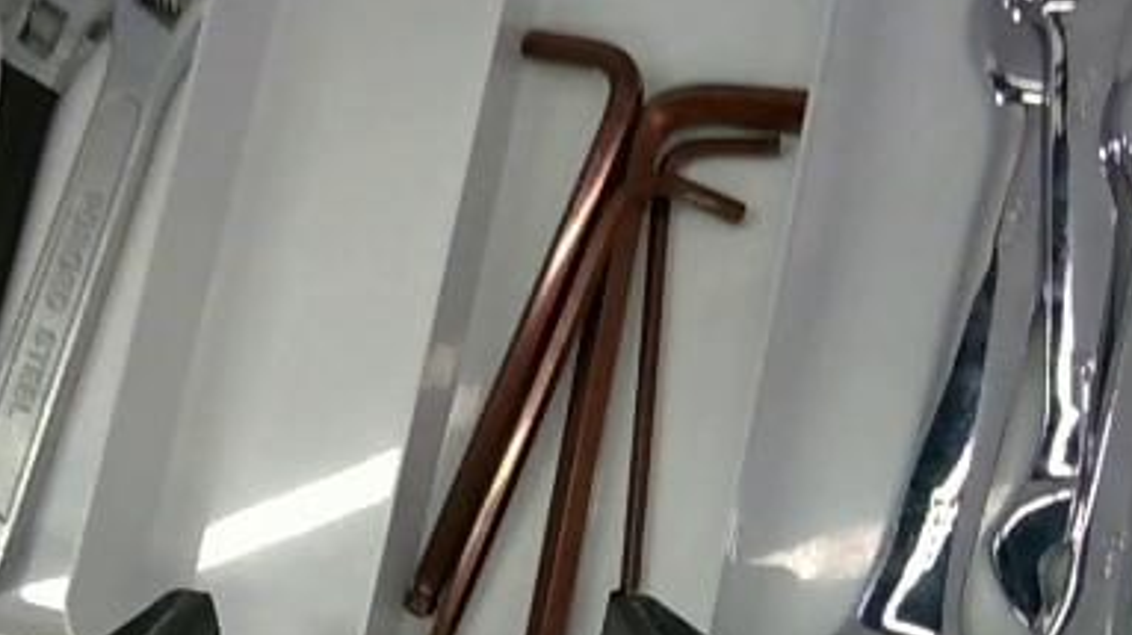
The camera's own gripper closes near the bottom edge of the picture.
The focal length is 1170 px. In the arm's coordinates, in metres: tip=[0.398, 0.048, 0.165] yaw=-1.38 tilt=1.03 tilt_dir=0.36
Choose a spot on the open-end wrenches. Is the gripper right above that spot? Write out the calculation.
Open-end wrenches: pixel (1062, 403)
Going straight down, the gripper lands at: (579, 625)
Gap right in the picture ≈ 0.113 m
Gap up in the picture ≈ 0.049 m
Picture right, in the arm's axes = (cos(yaw), sin(yaw)) = (cos(-1.38), sin(-1.38)) = (0.190, -0.982)
Picture up, in the arm's axes = (-sin(yaw), cos(yaw)) = (0.982, 0.190)
Move = gap right × picture right + gap up × picture up = 0.113 × (0.190, -0.982) + 0.049 × (0.982, 0.190) = (0.070, -0.102) m
Target = tip + move = (0.398, 0.048) + (0.070, -0.102) = (0.468, -0.054) m
Length of the move = √(0.070² + (-0.102)²) = 0.124 m
Lined up (within 0.02 m)? 0.124 ≥ 0.02, so no
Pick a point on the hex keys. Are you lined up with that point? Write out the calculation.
Hex keys: pixel (571, 335)
Going straight down, the gripper lands at: (579, 625)
Gap right in the picture ≈ 0.001 m
Gap up in the picture ≈ 0.073 m
Picture right, in the arm's axes = (cos(yaw), sin(yaw)) = (cos(-1.38), sin(-1.38)) = (0.190, -0.982)
Picture up, in the arm's axes = (-sin(yaw), cos(yaw)) = (0.982, 0.190)
Move = gap right × picture right + gap up × picture up = 0.001 × (0.190, -0.982) + 0.073 × (0.982, 0.190) = (0.072, 0.013) m
Target = tip + move = (0.398, 0.048) + (0.072, 0.013) = (0.470, 0.061) m
Length of the move = √(0.072² + 0.013²) = 0.073 m
Lined up (within 0.02 m)? 0.073 ≥ 0.02, so no
